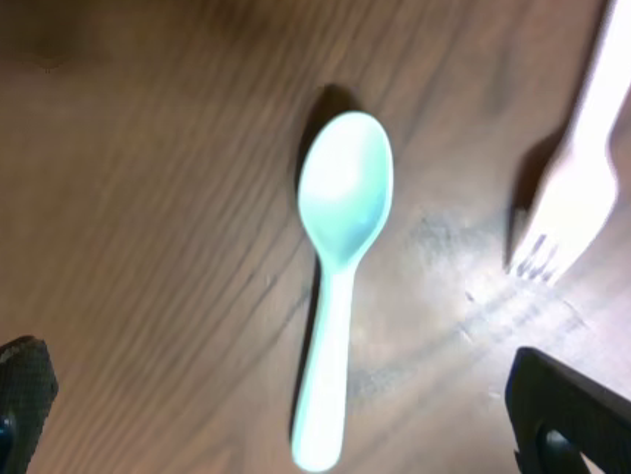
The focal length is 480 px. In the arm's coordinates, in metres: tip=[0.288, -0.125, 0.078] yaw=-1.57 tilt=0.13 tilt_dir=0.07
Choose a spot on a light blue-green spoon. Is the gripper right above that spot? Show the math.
Light blue-green spoon: at (344, 192)
Spot straight below the gripper: (276, 228)
Error right in the image ≈ 0.024 m
Error up in the image ≈ 0.016 m
Image right, in the arm's axes = (cos(yaw), sin(yaw)) = (cos(-1.57), sin(-1.57)) = (0.001, -1.000)
Image up, in the arm's axes = (-sin(yaw), cos(yaw)) = (1.000, 0.001)
Move = error right × image right + error up × image up = 0.024 × (0.001, -1.000) + 0.016 × (1.000, 0.001) = (0.016, -0.024) m
Goal = tip + move = (0.288, -0.125) + (0.016, -0.024) = (0.304, -0.149) m
Distance to move = √(0.016² + (-0.024)²) = 0.029 m
Lined up (within 0.02 m)? 0.029 ≥ 0.02, so no
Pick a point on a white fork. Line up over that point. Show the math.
White fork: at (575, 197)
Spot straight below the gripper: (276, 228)
Error right in the image ≈ 0.104 m
Error up in the image ≈ 0.016 m
Image right, in the arm's axes = (cos(yaw), sin(yaw)) = (cos(-1.57), sin(-1.57)) = (0.001, -1.000)
Image up, in the arm's axes = (-sin(yaw), cos(yaw)) = (1.000, 0.001)
Move = error right × image right + error up × image up = 0.104 × (0.001, -1.000) + 0.016 × (1.000, 0.001) = (0.016, -0.104) m
Goal = tip + move = (0.288, -0.125) + (0.016, -0.104) = (0.304, -0.229) m
Distance to move = √(0.016² + (-0.104)²) = 0.105 m
Lined up before the move (within 0.02 m)? 0.105 ≥ 0.02, so no
